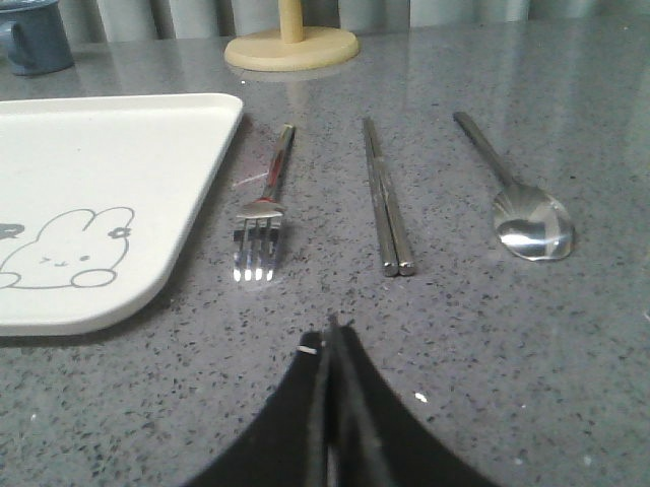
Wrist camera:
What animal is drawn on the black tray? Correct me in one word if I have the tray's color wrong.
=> White
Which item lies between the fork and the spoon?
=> The pair of chopsticks lies between them.
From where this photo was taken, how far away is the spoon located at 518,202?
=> ~260 millimeters
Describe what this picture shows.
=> A robot's gripper camera looks over a speckled gray surface with a light-colored tray with a cartoon drawing on it, some utensils laid out in a row, and a wooden base and a blue-gray object at the back.
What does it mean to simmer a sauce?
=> Cook it gently just below boiling.
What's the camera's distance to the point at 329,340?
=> ~107 millimeters
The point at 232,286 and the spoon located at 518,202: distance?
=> ~152 millimeters
